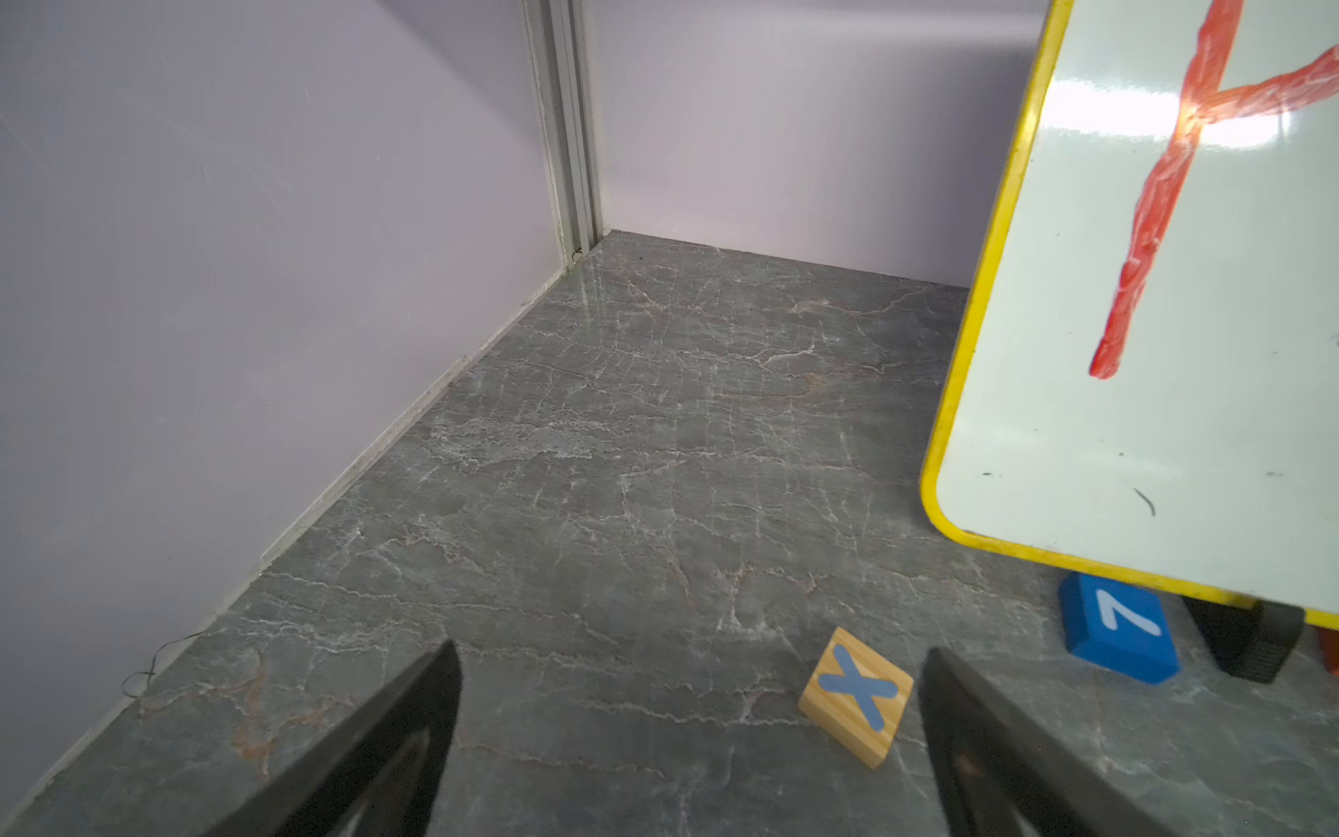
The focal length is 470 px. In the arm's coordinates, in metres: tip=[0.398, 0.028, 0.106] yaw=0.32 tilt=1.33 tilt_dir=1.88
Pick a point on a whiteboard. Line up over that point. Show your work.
Whiteboard: pixel (1151, 469)
Where the gripper would land: (668, 802)
Gap right in the image ≈ 0.185 m
Gap up in the image ≈ 0.083 m
Image right, in the arm's axes = (cos(yaw), sin(yaw)) = (cos(0.32), sin(0.32)) = (0.949, 0.315)
Image up, in the arm's axes = (-sin(yaw), cos(yaw)) = (-0.315, 0.949)
Move = gap right × image right + gap up × image up = 0.185 × (0.949, 0.315) + 0.083 × (-0.315, 0.949) = (0.149, 0.137) m
Target = tip + move = (0.398, 0.028) + (0.149, 0.137) = (0.547, 0.165) m
Distance to move = √(0.149² + 0.137²) = 0.202 m
Lined up to begin with (within 0.02 m)? 0.202 ≥ 0.02, so no
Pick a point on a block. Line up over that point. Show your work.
Block: pixel (858, 690)
Where the gripper would land: (668, 802)
Gap right in the image ≈ 0.068 m
Gap up in the image ≈ 0.027 m
Image right, in the arm's axes = (cos(yaw), sin(yaw)) = (cos(0.32), sin(0.32)) = (0.949, 0.315)
Image up, in the arm's axes = (-sin(yaw), cos(yaw)) = (-0.315, 0.949)
Move = gap right × image right + gap up × image up = 0.068 × (0.949, 0.315) + 0.027 × (-0.315, 0.949) = (0.056, 0.047) m
Target = tip + move = (0.398, 0.028) + (0.056, 0.047) = (0.454, 0.075) m
Distance to move = √(0.056² + 0.047²) = 0.073 m
Lined up to begin with (within 0.02 m)? 0.073 ≥ 0.02, so no
